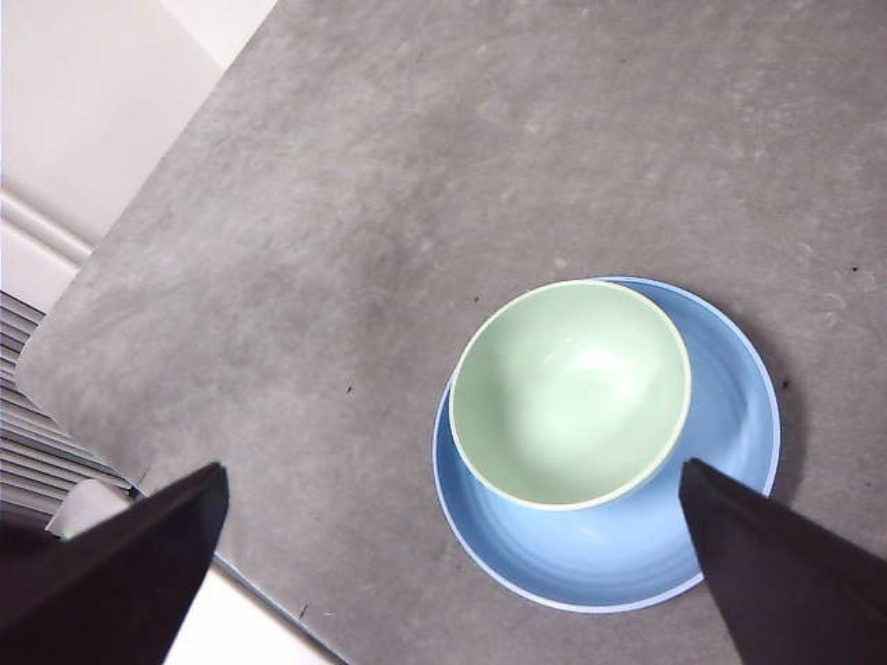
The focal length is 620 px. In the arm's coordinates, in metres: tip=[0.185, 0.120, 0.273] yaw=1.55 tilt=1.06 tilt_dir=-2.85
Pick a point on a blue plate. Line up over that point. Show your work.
Blue plate: pixel (620, 554)
Where the gripper would land: (699, 654)
Error right in the picture ~ -0.030 m
Error up in the picture ~ 0.049 m
Picture right, in the arm's axes = (cos(yaw), sin(yaw)) = (cos(1.55), sin(1.55)) = (0.021, 1.000)
Picture up, in the arm's axes = (-sin(yaw), cos(yaw)) = (-1.000, 0.021)
Move = error right * picture right + error up * picture up = -0.030 * (0.021, 1.000) + 0.049 * (-1.000, 0.021) = (-0.050, -0.029) m
New position = tip + move = (0.185, 0.120) + (-0.050, -0.029) = (0.135, 0.091) m
Length of the move = sqrt((-0.050)**2 + (-0.029)**2) = 0.058 m
Lined up already (within 0.02 m)? 0.058 >= 0.02, so no
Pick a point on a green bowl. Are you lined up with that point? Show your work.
Green bowl: pixel (571, 401)
Where the gripper would land: (699, 654)
Error right in the picture ~ -0.045 m
Error up in the picture ~ 0.143 m
Picture right, in the arm's axes = (cos(yaw), sin(yaw)) = (cos(1.55), sin(1.55)) = (0.021, 1.000)
Picture up, in the arm's axes = (-sin(yaw), cos(yaw)) = (-1.000, 0.021)
Move = error right * picture right + error up * picture up = -0.045 * (0.021, 1.000) + 0.143 * (-1.000, 0.021) = (-0.144, -0.042) m
New position = tip + move = (0.185, 0.120) + (-0.144, -0.042) = (0.041, 0.078) m
Length of the move = sqrt((-0.144)**2 + (-0.042)**2) = 0.150 m
Lined up (within 0.02 m)? 0.150 >= 0.02, so no
